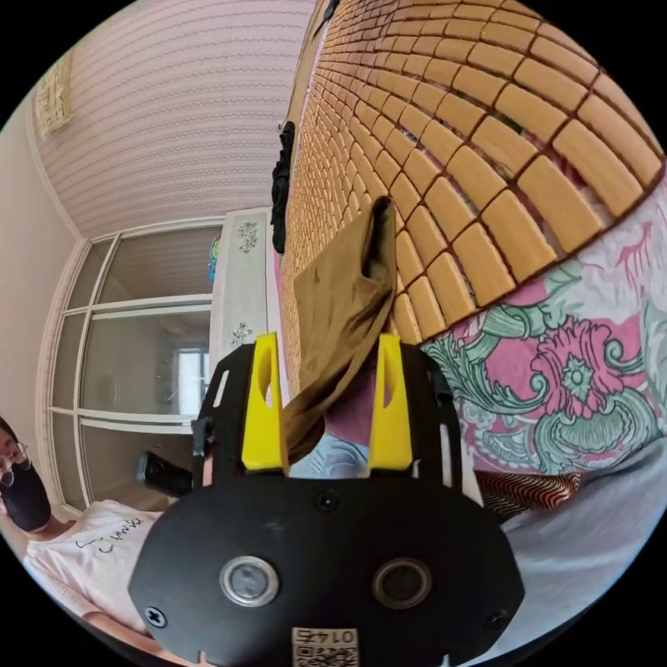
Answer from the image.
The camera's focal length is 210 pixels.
the spot at pixel (509, 322) depth from viewpoint ... 0.079 meters.
the spot at pixel (414, 233) depth from viewpoint ... 0.131 meters.
the spot at pixel (325, 214) depth from viewpoint ... 0.352 meters.
the spot at pixel (201, 325) depth from viewpoint ... 1.577 meters.
the spot at pixel (473, 395) depth from viewpoint ... 0.099 meters.
